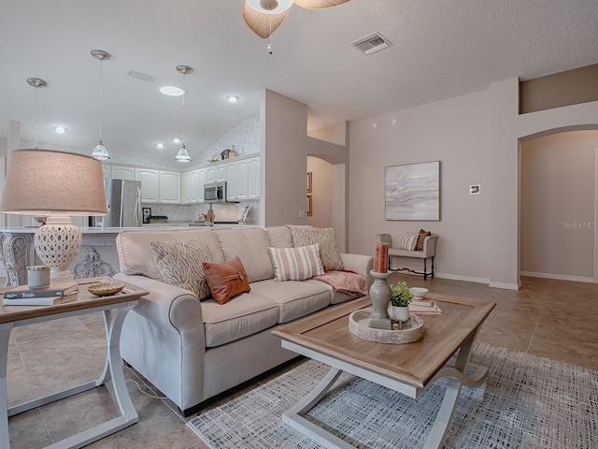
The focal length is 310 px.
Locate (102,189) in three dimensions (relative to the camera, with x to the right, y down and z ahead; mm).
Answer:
(-1161, -207, 1854)

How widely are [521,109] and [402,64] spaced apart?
1984 mm

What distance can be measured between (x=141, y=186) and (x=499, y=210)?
21.7ft

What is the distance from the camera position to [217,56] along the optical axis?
3.92 meters

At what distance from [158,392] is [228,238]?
1.23 m

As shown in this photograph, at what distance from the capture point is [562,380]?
79.7 inches

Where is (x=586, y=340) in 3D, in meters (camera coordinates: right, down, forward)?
(2.49, 1.00, 2.72)

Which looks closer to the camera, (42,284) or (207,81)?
(42,284)

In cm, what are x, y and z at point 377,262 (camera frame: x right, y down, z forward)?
(39, 19, 154)

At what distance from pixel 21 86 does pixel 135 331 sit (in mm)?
4493

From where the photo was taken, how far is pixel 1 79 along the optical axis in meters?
4.20

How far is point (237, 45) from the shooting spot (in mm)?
3688

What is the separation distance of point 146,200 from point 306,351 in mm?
6478

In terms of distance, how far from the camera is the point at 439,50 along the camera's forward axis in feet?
12.6

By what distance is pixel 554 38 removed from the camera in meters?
3.57

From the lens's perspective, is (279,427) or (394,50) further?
(394,50)

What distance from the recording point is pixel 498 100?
4.65 metres

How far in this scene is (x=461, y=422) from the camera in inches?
62.9

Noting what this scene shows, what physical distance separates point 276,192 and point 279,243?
2.13 metres

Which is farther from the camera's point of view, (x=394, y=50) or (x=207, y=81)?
(x=207, y=81)

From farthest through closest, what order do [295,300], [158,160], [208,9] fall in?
1. [158,160]
2. [208,9]
3. [295,300]

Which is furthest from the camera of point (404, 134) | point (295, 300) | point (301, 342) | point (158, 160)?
point (158, 160)

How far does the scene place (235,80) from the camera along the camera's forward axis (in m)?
4.58
